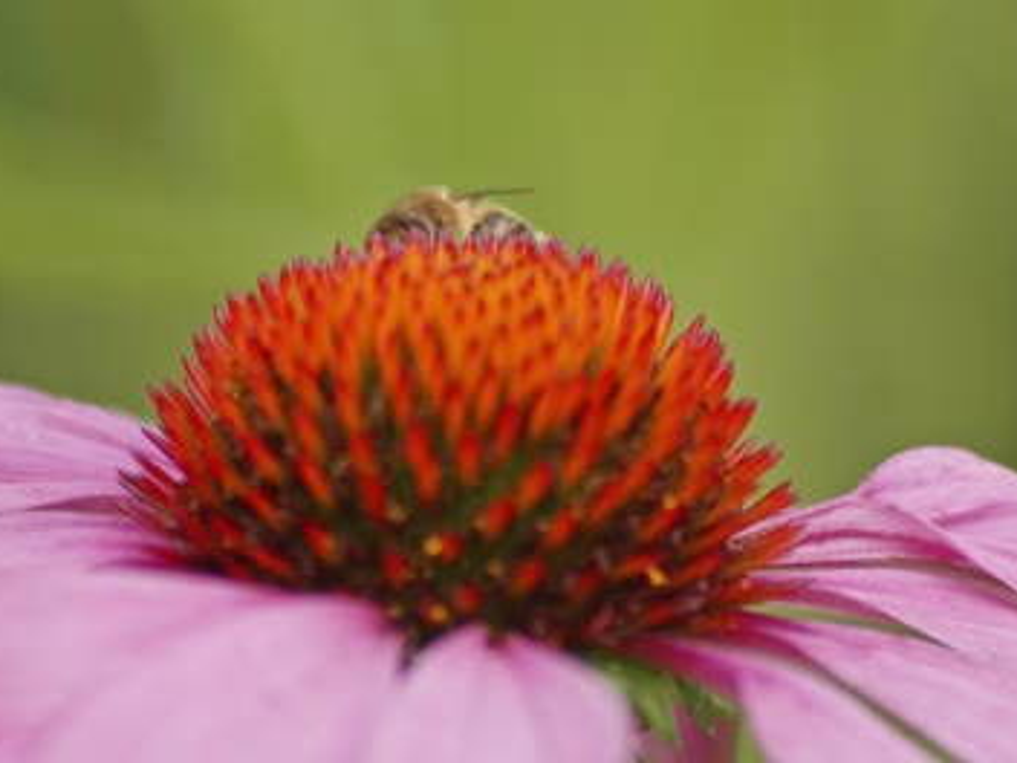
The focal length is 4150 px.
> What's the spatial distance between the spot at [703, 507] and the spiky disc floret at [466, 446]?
~1.6 cm
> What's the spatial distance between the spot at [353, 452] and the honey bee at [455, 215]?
~3.3 cm
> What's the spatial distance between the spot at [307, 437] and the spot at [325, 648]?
~2.5 cm
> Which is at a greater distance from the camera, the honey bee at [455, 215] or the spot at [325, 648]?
The honey bee at [455, 215]
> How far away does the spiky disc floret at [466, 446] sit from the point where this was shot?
~20.4 cm
